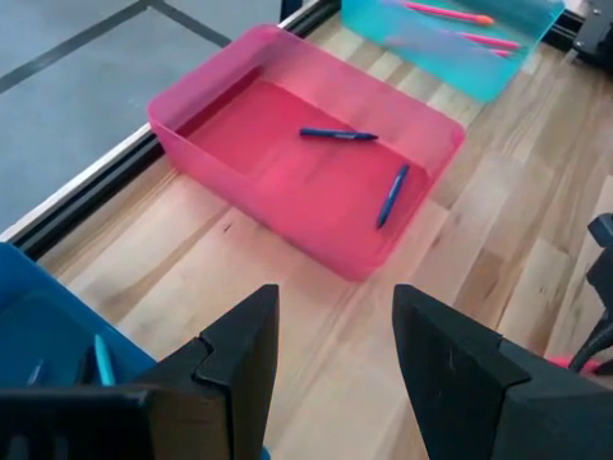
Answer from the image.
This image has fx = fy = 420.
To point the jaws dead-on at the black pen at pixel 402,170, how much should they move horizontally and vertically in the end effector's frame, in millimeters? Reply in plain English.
To line the gripper up with the black pen at pixel 402,170 in its own frame, it should move 95 millimeters to the right and 34 millimeters down.
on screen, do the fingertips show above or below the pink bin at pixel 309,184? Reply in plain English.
In the camera image, the fingertips are below the pink bin at pixel 309,184.
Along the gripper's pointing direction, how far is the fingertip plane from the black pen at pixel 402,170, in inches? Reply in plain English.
Only counting the approach direction, the black pen at pixel 402,170 is forward of the fingertip plane by 13.8 inches.
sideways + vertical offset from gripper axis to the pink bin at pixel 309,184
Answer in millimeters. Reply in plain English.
To line the gripper up with the pink bin at pixel 309,184 in its own frame, it should move 7 millimeters to the left and 44 millimeters down.
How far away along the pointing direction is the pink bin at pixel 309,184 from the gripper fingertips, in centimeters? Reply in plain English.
Projected onto the approach axis, the distance from the fingertips to the pink bin at pixel 309,184 comes to 32.9 centimeters.
